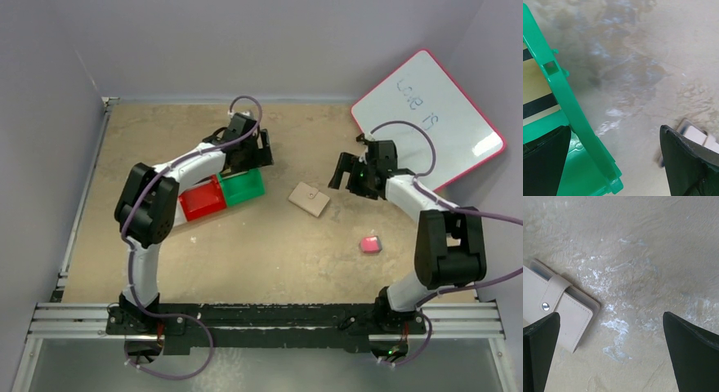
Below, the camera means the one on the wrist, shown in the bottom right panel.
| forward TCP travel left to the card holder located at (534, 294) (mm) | 52 |
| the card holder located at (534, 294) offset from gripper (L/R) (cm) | left: 9.1 |
